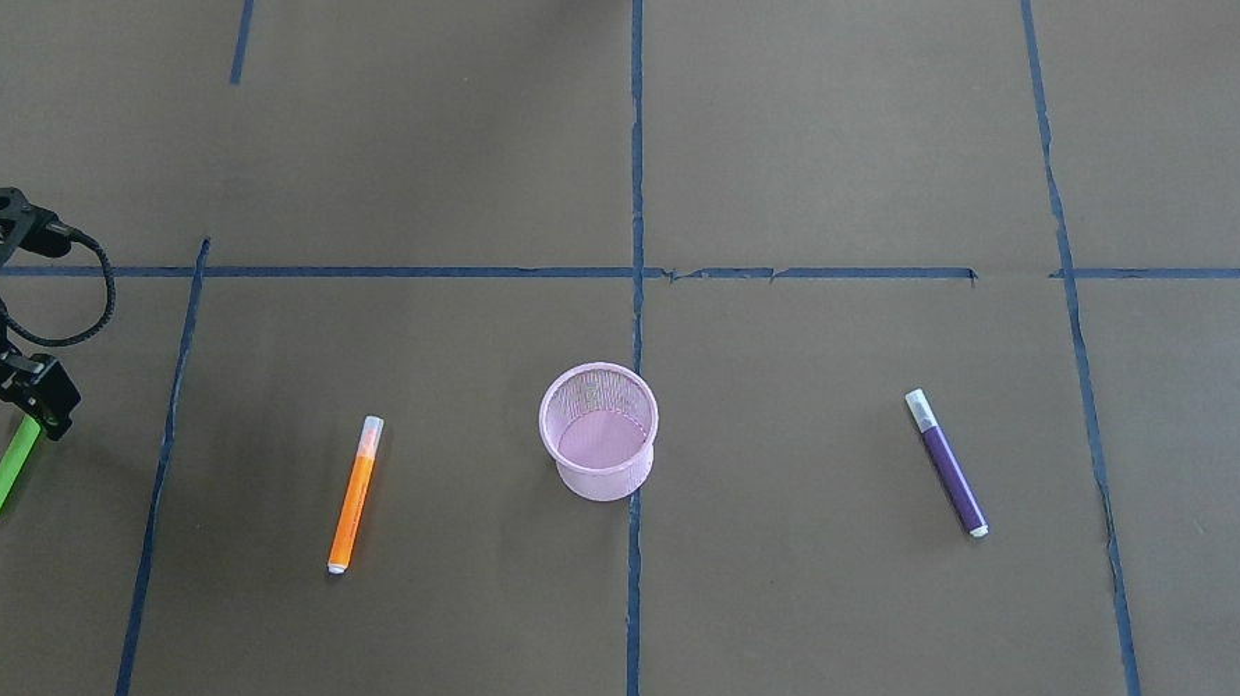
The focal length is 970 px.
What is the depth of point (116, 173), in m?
0.932
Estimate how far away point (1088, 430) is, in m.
0.850
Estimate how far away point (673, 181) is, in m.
0.934
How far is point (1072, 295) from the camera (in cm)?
89.6
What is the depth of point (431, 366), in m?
0.863
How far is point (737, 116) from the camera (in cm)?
96.3
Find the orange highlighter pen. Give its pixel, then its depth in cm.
(349, 521), 80.3 cm
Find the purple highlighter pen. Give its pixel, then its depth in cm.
(945, 462), 82.8 cm
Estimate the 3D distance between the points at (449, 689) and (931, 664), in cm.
38.3
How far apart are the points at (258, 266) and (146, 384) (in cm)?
14.2
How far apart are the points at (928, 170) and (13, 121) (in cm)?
88.7
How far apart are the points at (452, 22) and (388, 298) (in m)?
0.310
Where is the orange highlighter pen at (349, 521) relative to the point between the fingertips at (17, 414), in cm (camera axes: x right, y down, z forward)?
28.5, 8.8, -1.8
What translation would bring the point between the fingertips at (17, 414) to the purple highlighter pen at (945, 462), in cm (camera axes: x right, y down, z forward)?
78.3, 4.2, 0.7
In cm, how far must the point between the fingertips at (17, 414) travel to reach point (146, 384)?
10.0
